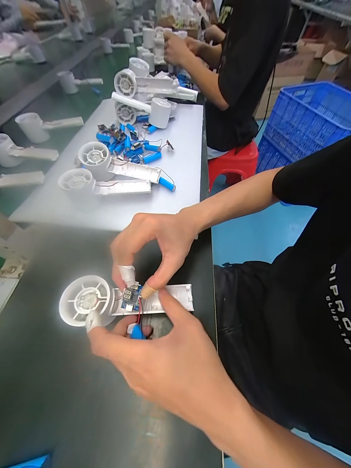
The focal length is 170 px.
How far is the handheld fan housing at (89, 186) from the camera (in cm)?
33.0
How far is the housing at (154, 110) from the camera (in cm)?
47.0
